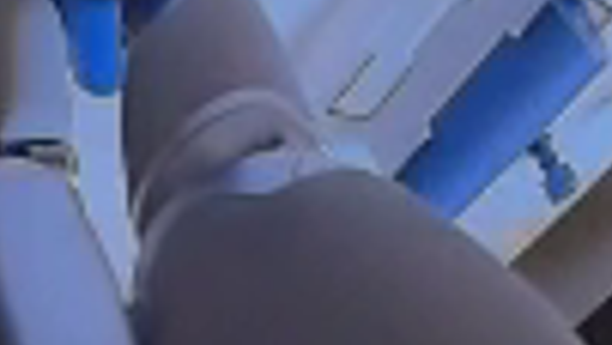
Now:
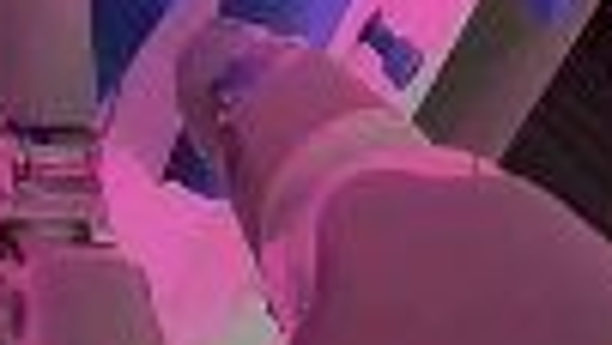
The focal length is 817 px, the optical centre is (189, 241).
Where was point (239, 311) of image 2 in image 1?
out of view
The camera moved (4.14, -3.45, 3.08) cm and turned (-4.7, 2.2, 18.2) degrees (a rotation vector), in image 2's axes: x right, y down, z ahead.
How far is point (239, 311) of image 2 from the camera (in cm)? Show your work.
Same point in image 1: out of view, so can't triangulate
Depth by eye ≈ 36.8 cm
